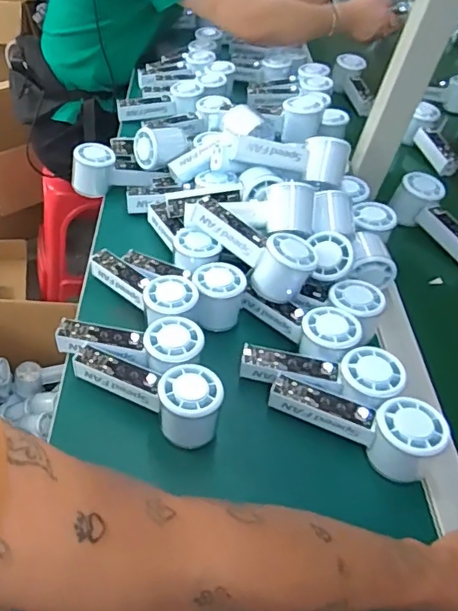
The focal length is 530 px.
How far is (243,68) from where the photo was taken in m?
1.075

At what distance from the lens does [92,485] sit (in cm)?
25.2

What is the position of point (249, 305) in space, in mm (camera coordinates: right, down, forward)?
(19, -1, 623)

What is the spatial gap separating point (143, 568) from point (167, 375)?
0.246 m

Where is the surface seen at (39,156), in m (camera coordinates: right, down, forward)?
(-0.460, -0.362, 1.205)

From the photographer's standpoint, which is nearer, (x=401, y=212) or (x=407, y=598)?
(x=407, y=598)

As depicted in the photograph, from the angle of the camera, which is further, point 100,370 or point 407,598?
point 100,370

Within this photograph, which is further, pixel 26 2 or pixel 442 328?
pixel 26 2

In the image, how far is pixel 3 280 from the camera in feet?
5.125

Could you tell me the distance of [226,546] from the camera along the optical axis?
0.275 metres

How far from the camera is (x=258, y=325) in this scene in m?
0.623

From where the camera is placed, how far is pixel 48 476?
232mm

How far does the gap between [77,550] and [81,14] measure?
107.3cm

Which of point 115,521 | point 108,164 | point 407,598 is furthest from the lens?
point 108,164

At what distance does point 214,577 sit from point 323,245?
0.419 metres

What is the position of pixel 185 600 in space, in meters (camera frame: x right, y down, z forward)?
(-0.024, 0.150, 0.271)

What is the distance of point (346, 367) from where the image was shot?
1.766 feet

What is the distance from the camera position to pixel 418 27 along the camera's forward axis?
2.182 ft

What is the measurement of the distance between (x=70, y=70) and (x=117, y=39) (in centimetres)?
12.3

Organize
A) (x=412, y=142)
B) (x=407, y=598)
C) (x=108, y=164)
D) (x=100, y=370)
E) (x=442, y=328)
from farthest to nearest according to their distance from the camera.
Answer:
1. (x=412, y=142)
2. (x=442, y=328)
3. (x=108, y=164)
4. (x=100, y=370)
5. (x=407, y=598)

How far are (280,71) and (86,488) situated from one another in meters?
0.975

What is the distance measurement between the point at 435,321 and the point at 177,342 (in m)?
0.435

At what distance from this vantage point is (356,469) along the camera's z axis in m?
0.538
